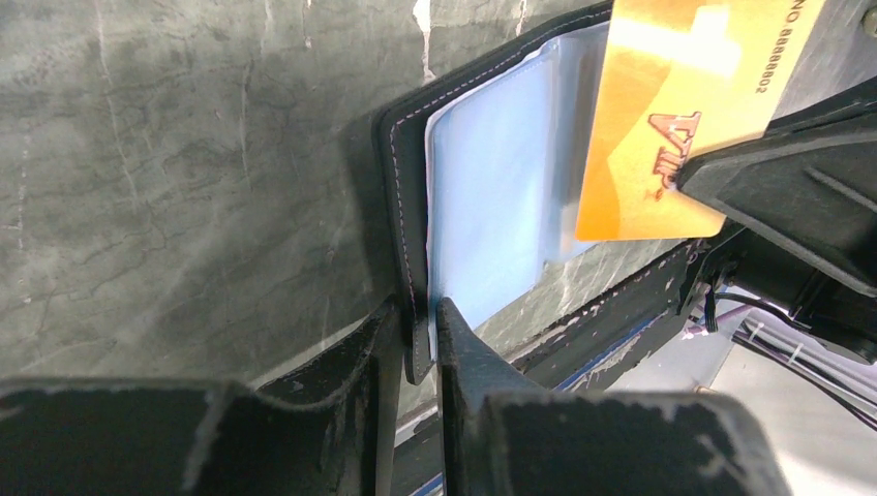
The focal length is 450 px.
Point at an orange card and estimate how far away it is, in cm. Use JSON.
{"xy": [701, 56], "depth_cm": 12.6}
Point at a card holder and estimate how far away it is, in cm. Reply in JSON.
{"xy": [400, 123], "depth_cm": 10.3}
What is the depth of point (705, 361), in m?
0.66
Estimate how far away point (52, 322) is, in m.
0.09
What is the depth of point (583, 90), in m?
0.15
